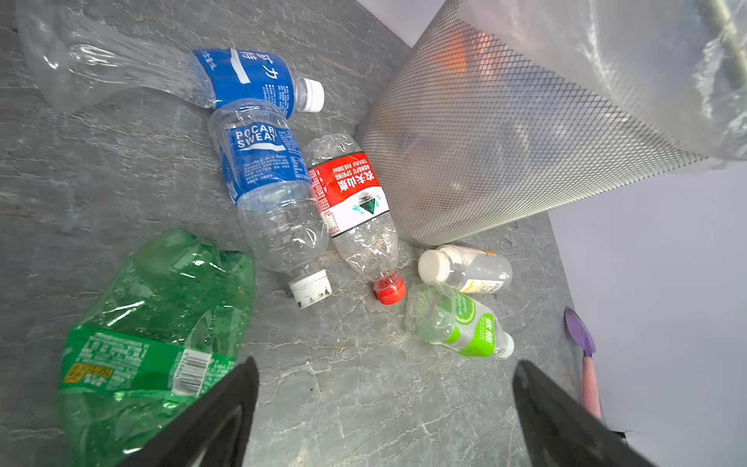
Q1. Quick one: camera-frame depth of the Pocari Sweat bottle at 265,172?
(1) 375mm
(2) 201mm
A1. 2

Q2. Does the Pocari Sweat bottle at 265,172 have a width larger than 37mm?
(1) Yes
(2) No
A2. 1

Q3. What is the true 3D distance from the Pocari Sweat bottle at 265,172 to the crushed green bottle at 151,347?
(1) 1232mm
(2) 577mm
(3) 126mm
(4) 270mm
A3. 3

